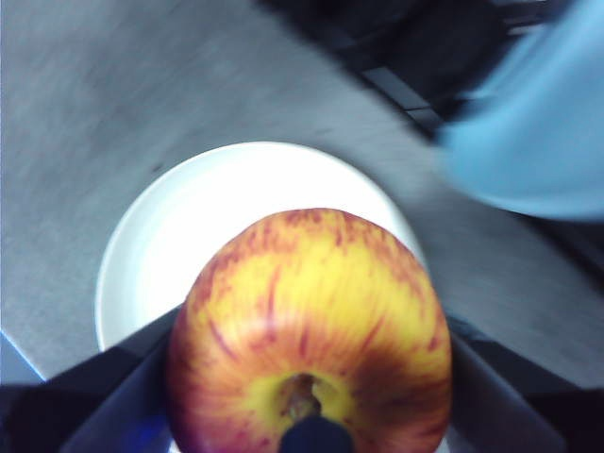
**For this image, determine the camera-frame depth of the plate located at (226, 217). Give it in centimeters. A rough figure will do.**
~29 cm.

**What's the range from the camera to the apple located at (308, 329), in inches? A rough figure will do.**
~3 in.

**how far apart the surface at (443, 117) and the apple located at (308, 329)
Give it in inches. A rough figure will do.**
~9 in.

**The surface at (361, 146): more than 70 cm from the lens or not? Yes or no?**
No.

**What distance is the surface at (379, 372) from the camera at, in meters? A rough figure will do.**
~0.09 m.

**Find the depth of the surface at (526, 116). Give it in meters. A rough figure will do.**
~0.23 m.

